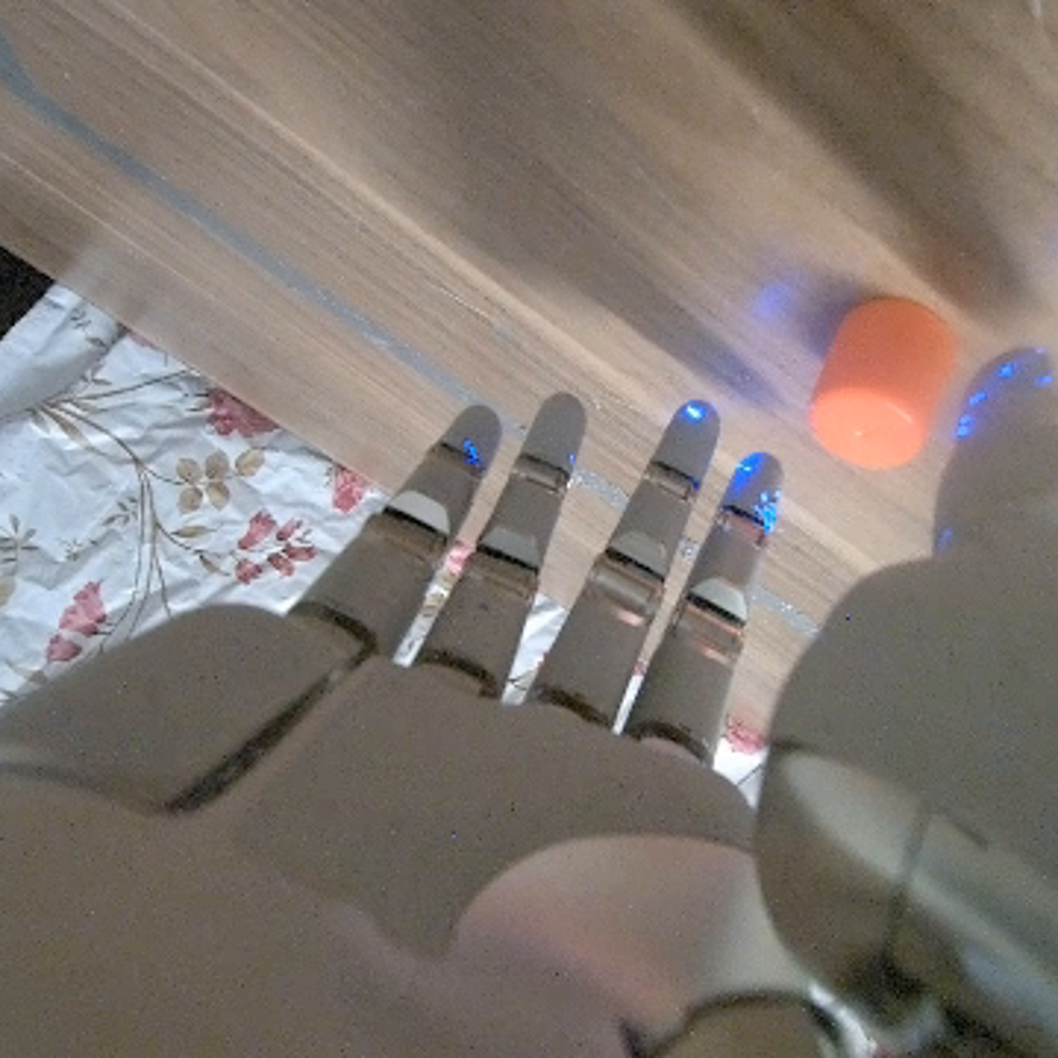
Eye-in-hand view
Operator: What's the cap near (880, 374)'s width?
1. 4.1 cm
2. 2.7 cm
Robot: 2.
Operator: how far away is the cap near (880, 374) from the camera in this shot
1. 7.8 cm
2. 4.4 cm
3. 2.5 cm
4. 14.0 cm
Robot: 4.
